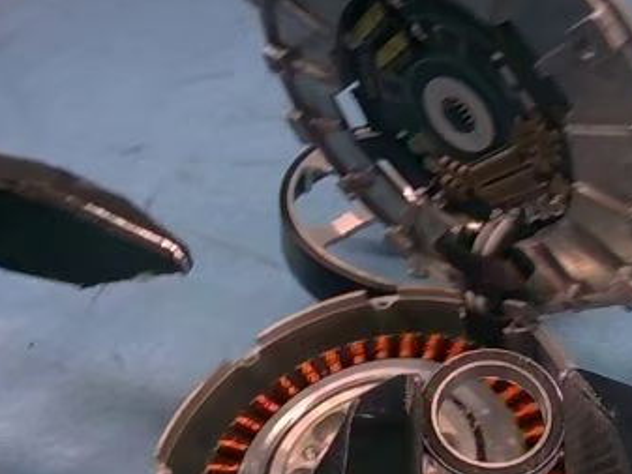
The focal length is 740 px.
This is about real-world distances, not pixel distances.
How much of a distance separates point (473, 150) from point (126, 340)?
144 mm

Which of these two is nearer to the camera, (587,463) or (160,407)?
(587,463)

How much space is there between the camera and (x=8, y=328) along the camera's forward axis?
0.858 ft

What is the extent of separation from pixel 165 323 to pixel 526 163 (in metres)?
0.145

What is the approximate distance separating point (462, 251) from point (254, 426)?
0.060 m

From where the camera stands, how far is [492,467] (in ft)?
0.329

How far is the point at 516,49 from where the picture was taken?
11.2 centimetres

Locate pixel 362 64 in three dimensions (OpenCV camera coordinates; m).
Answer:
(0.009, -0.032, 0.142)

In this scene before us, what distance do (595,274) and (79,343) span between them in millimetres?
173

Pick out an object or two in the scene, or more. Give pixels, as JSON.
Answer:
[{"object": "small metal ring", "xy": [451, 444]}]

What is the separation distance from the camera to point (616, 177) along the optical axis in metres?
0.112

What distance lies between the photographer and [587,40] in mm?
98

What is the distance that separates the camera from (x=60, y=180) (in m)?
0.157

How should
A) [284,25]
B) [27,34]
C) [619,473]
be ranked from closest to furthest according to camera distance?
[619,473], [284,25], [27,34]

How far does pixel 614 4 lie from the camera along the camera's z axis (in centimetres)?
9.4

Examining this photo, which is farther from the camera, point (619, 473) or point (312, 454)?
point (312, 454)

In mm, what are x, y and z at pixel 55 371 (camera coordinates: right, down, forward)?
(-80, 43, 237)

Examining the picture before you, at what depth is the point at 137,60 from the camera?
0.430 metres
